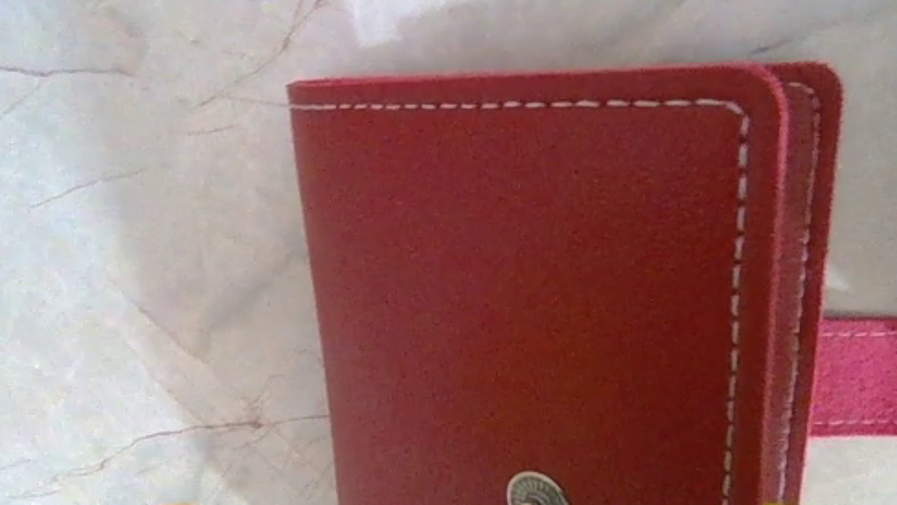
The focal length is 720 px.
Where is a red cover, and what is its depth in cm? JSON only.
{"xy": [568, 267], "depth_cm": 8.1}
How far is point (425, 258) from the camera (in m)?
0.09
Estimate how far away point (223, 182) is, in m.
0.12
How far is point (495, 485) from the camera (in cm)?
9.6
